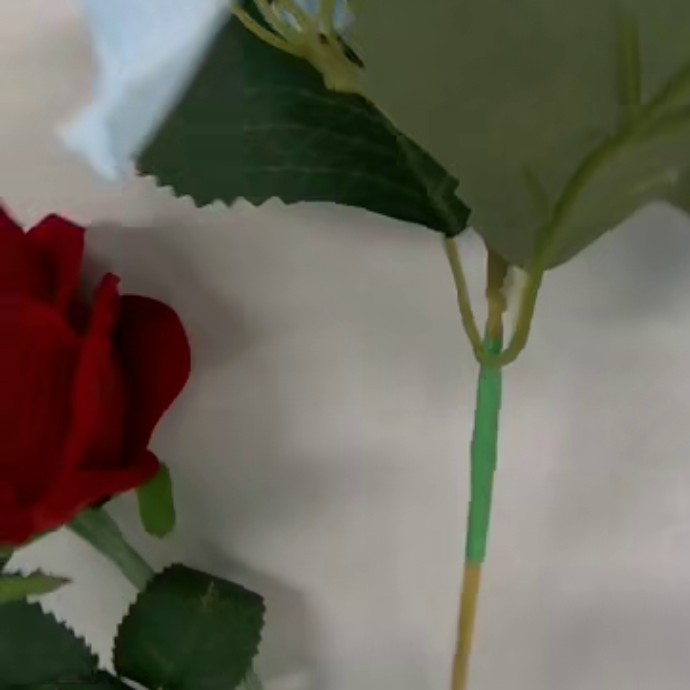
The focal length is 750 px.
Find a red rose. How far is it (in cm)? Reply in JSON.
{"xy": [81, 401], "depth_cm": 13.9}
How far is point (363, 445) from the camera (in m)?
0.178
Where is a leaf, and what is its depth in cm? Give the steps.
Position in the image: (182, 635)
Edge pixels: (132, 607), (248, 665)
Apparent size = sqrt((248 - 132)^2 + (665 - 607)^2) = 130 px
Physical size: about 3.1 cm
Depth = focal length * physical size / apparent size = 750 * 3.1 / 130 = 17.9 cm
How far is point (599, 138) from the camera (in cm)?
9.5
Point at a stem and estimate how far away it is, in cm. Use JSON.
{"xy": [103, 532], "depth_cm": 17.0}
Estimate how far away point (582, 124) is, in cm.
9.3
